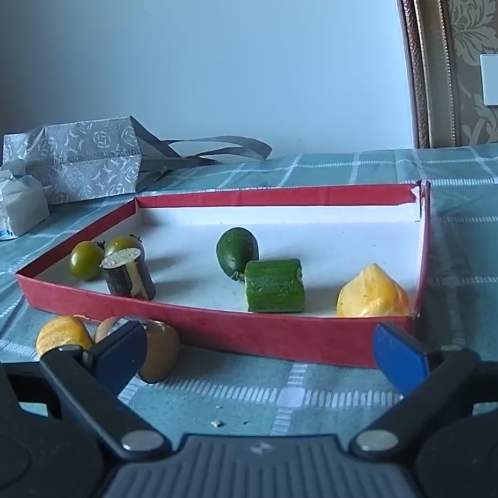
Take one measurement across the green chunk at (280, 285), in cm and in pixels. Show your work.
True size ≈ 3.5 cm
Edge pixels: (245, 287), (302, 285)
Apparent size = √((302 − 245)² + (287 − 285)²) = 57 px
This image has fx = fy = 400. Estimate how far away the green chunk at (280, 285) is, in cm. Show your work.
Depth = focal length × true size / apparent size = 400 × 3.5 / 57 = 24.6 cm
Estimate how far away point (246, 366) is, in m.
0.213
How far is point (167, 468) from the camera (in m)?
0.050
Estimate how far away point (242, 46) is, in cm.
73.4
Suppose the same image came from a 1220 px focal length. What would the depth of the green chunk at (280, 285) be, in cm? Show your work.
Depth = focal length × true size / apparent size = 1220 × 3.5 / 57 = 74.9 cm
